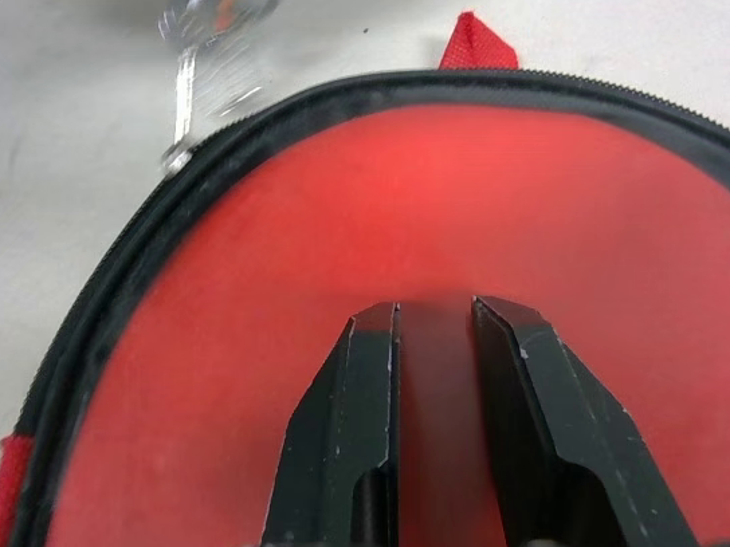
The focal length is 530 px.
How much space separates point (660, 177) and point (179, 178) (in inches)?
4.18

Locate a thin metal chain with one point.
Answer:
(207,35)

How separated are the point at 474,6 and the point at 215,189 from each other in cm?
10.3

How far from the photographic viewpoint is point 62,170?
143mm

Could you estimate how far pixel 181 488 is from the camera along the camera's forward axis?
9.0 centimetres

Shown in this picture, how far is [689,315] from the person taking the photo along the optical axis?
10.2 centimetres

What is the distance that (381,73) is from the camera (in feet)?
0.443

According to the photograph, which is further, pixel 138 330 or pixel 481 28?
pixel 481 28

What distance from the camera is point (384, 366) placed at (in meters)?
0.074

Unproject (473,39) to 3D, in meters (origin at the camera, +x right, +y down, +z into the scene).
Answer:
(0.031, -0.067, 0.149)

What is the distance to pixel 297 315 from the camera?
0.104m

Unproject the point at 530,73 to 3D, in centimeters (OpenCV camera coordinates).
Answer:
(4.1, -5.0, 12.9)

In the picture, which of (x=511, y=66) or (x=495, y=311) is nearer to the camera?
(x=495, y=311)

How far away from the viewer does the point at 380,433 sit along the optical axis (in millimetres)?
64

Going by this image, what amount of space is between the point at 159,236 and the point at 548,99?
9.5cm

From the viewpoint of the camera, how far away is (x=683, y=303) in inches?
4.05

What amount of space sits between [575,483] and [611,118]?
9.3cm
